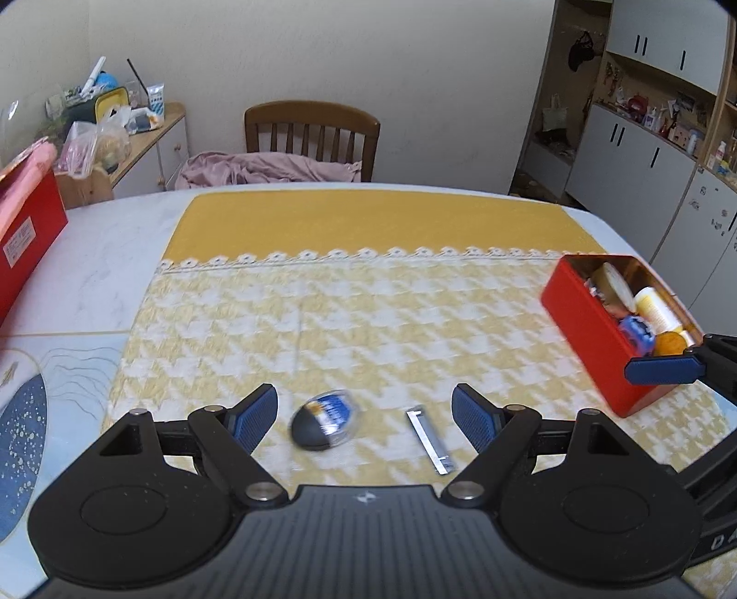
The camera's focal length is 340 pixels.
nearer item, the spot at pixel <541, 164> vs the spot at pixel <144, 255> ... The spot at pixel <144, 255>.
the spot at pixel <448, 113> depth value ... 43 inches.
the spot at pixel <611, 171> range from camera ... 72 inches.
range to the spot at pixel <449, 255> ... 16 inches.
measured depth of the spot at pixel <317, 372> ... 11 inches.
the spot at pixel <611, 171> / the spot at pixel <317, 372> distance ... 100 inches.
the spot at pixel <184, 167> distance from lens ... 31 inches.
